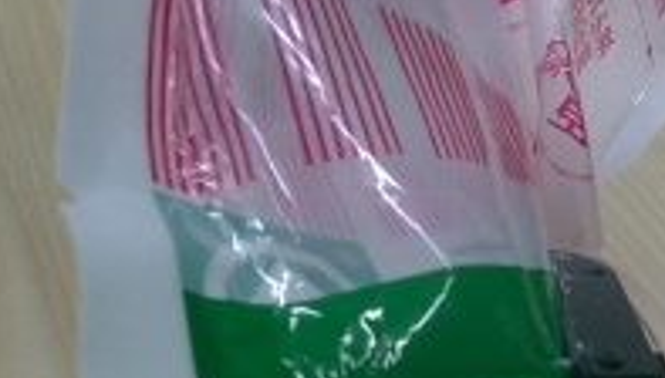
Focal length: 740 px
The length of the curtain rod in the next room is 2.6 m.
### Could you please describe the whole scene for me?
A shiny, clear plastic packet with printed markings fills most of the view, resting on a pale surface that looks like wood. Its printing includes reddish-pink stripes and a green band near the bottom. A dark object is partly visible at the lower right.

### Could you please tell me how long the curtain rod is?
2.6 m

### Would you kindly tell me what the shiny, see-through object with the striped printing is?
It is a plastic packet.

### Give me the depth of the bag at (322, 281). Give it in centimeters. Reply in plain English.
It's about 7.5 cm away.

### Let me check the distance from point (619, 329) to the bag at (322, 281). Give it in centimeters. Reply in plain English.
~3.9 cm

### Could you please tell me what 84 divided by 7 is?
It is 12.

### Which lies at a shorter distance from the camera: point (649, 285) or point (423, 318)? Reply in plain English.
The nearer one is point (423, 318).

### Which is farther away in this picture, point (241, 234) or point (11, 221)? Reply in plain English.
Point (11, 221) is the farther one.

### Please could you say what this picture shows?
It shows a close-up of a glossy, printed plastic packet lying on a light, wood-like surface.

